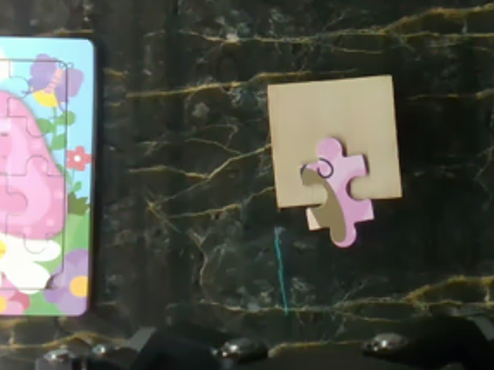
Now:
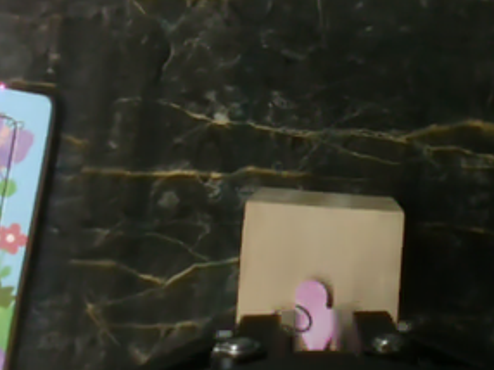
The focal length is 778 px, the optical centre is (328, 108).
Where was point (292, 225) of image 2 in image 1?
[306, 98]
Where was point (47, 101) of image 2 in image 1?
[89, 43]
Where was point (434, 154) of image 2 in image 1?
[408, 40]
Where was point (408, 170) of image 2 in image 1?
[390, 56]
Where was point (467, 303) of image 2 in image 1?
[452, 154]
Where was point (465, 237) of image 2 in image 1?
[443, 103]
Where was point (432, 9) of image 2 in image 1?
out of view
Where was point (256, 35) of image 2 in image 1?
out of view
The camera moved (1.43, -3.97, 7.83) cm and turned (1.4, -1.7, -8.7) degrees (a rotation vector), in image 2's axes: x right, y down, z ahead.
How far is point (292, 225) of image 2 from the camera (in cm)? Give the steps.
In image 1: (306, 98)
Lens distortion: small
Corrected for the turn = (306, 98) rotated by (-1.4, 1.7, 8.7) degrees = (329, 115)
Shift in y = 115 - 225 = -110 px
Pixels from centre = 115 - 108 = 7 px
Depth = (focal length · move down - pixels from centre · move ahead) / shift = (778 · (-3.97) - 7 · 7.83) / (-110) = (-3088.66 - 54.81) / (-110) = -3143.47 / (-110) = 28.6 cm
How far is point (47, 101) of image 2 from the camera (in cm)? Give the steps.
In image 1: (89, 43)
Lens distortion: small
Corrected for the turn = (89, 43) rotated by (-1.4, 1.7, 8.7) degrees = (125, 29)
Shift in x = 125 - 47 = 78 px
Pixels from centre = 125 - 328 = -203 px
Depth = (focal length · move right - pixels from centre · move ahead) / shift = (778 · 1.43 - (-203) · 7.83) / 78 = (1112.54 - (-1589.49)) / 78 = 2702.03 / 78 = 34.6 cm
